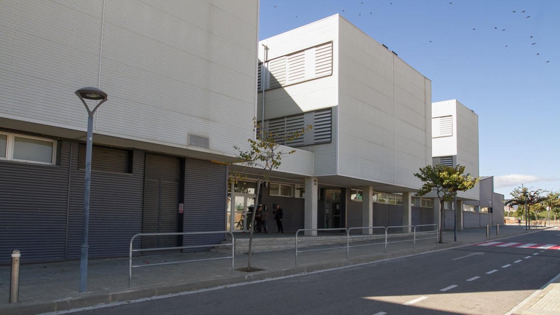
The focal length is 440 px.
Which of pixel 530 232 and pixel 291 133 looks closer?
pixel 291 133

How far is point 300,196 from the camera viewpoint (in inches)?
1059

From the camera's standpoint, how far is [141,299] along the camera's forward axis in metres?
8.66

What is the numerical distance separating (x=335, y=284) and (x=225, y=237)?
7750 mm

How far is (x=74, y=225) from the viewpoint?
1288 centimetres

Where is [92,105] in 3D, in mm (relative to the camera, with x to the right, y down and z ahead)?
(-5319, -1480, 12383)

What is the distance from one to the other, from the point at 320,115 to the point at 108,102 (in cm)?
1235

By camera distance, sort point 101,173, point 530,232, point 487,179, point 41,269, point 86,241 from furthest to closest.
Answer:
point 487,179
point 530,232
point 101,173
point 41,269
point 86,241

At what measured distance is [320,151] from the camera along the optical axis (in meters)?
22.6

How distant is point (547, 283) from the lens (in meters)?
11.3

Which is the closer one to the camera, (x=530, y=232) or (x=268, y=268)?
(x=268, y=268)

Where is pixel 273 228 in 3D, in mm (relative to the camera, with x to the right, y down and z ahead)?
(-356, 4031, 24688)

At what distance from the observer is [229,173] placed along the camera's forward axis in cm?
1927

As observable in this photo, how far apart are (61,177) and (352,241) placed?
15.4 metres

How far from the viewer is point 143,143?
1385cm

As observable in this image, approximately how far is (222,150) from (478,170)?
36.7 metres

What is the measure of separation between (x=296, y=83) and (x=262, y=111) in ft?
9.11

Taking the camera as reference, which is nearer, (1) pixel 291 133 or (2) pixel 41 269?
(2) pixel 41 269

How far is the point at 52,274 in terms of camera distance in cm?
1061

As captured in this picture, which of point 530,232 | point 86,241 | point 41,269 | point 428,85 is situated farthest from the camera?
point 530,232

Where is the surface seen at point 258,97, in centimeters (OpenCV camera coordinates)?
(-127, -357, 2611)

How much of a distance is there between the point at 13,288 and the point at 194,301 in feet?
10.3

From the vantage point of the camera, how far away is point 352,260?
15008 millimetres
